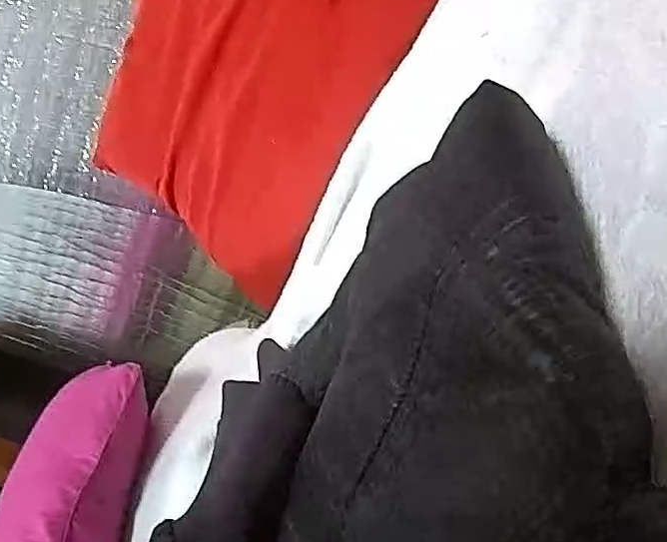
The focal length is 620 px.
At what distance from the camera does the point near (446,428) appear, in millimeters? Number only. 151
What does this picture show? It shows a dark piece of clothing and a red cloth on a white fabric surface, with part of a pink cushion and some shiny silver material at the left.
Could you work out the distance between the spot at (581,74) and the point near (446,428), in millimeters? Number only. 134
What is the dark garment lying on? A white fabric surface
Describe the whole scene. A dark, seamed piece of clothing lies across white fabric on the right side of the view, and a bright red cloth is at the top. A pink cushion is partly visible in the lower left corner. Behind them on the left is a shiny, silvery material with a crinkled texture.
